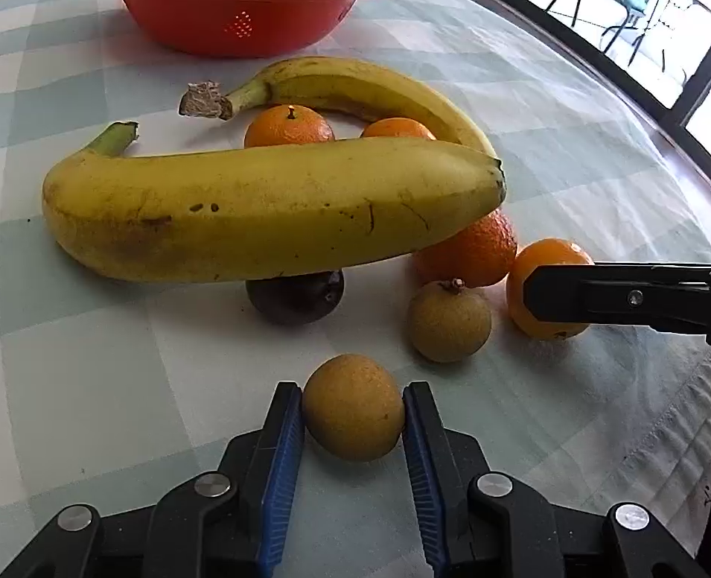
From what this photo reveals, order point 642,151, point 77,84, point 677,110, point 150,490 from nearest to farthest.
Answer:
1. point 150,490
2. point 77,84
3. point 642,151
4. point 677,110

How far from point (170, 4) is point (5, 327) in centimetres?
17.5

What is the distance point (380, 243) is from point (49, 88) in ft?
0.692

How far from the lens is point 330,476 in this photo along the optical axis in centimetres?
12.3

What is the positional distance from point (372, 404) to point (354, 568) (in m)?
0.049

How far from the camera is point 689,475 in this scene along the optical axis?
5.66 inches

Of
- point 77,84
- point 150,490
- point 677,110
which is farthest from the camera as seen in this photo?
point 677,110

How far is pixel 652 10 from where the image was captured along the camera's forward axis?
2059 mm

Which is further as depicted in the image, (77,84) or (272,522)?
(77,84)

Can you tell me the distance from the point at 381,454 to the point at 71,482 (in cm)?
8.6

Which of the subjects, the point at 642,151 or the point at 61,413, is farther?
the point at 642,151

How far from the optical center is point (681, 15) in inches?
81.21

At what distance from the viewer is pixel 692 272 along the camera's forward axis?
10.5 centimetres

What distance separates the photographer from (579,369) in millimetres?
166

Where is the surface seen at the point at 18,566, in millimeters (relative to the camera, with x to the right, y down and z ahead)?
(-55, 46, 49)

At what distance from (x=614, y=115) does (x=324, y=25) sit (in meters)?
0.269

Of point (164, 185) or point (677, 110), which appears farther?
point (677, 110)

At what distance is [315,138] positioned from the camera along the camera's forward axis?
17.1cm

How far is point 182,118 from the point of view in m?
0.199

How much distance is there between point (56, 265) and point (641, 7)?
3023 millimetres

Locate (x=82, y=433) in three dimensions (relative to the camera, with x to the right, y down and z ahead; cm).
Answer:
(-7.8, 4.2, 11.0)

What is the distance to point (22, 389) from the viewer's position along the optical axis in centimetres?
11.1

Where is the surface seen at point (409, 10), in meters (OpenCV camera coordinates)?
(0.050, -0.255, 0.363)
